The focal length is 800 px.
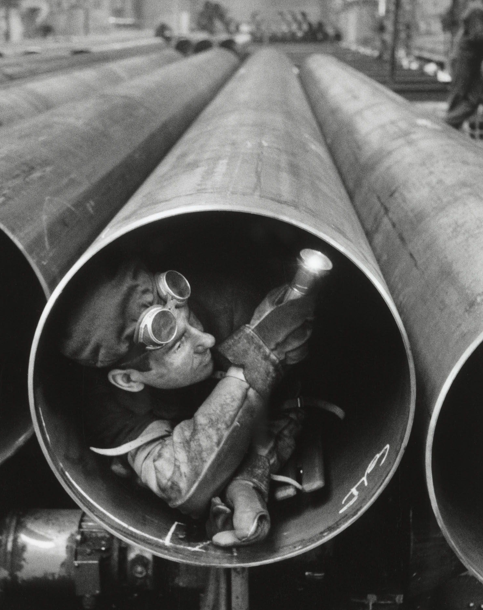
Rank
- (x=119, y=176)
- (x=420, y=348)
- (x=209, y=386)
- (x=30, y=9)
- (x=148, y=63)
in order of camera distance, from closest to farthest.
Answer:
(x=420, y=348) → (x=209, y=386) → (x=119, y=176) → (x=148, y=63) → (x=30, y=9)

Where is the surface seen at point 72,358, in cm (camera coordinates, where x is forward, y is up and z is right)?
(180, -12, -38)

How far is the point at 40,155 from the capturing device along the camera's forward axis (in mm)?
2112

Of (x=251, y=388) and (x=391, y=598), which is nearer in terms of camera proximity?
(x=251, y=388)

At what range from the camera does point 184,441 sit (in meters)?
1.80

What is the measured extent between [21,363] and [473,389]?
129cm

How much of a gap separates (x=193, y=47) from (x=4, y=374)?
34.4 ft

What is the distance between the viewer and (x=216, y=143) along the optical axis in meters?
2.14

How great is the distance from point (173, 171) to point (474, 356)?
94 cm

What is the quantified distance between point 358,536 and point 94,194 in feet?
4.12

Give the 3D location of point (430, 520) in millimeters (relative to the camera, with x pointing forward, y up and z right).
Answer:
(2124, -570, 497)

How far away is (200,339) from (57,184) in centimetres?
57

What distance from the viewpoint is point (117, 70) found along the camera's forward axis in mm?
5262

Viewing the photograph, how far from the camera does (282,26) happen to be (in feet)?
82.4

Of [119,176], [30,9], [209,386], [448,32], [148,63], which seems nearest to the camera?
[209,386]

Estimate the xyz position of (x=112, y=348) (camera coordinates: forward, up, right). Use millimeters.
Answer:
(1773, -96, -287)

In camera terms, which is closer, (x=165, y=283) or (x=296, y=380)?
(x=165, y=283)

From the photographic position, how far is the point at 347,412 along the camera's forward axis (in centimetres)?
215

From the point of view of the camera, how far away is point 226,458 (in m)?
1.79

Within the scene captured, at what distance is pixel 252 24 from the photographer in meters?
23.7

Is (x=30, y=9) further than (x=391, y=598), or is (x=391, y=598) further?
(x=30, y=9)

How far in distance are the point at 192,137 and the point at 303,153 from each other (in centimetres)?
42

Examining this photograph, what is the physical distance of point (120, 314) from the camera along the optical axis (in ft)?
5.81
